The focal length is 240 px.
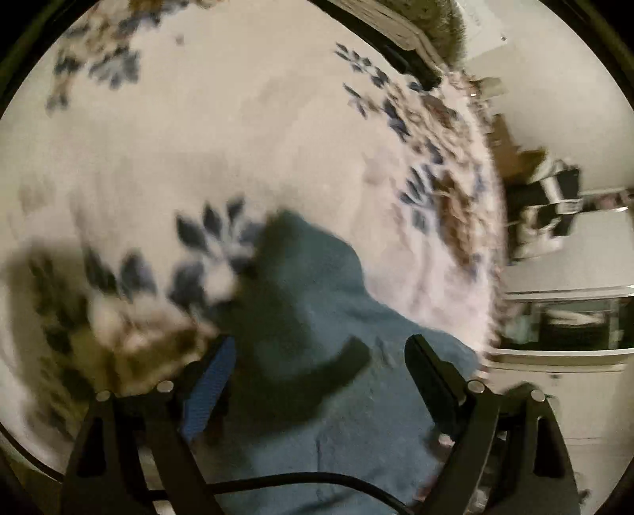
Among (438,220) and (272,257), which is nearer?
(272,257)

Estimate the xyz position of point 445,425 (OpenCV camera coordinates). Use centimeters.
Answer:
(4.8, 5.9, 6.9)

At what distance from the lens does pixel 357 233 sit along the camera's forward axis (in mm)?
172

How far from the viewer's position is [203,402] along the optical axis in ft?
0.237

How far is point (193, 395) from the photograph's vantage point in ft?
0.220

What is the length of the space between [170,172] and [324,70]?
0.152 meters

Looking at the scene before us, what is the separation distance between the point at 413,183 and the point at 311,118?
12.4 centimetres

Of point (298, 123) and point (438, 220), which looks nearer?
point (298, 123)

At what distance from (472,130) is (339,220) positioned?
1.888 feet

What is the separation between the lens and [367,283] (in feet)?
0.598

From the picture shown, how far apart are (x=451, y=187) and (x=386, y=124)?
5.57 inches

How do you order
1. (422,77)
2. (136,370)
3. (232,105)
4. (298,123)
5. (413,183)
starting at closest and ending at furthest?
(136,370) < (232,105) < (298,123) < (413,183) < (422,77)

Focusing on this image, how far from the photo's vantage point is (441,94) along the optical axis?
343 mm

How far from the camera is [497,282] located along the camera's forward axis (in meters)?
0.449

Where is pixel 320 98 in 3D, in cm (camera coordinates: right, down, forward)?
(0.1, -12.8, 15.0)

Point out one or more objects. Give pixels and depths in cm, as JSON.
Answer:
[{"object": "cream floral blanket", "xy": [237, 138], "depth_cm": 12.0}]

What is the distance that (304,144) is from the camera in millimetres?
145

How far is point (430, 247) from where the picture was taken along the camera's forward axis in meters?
0.231
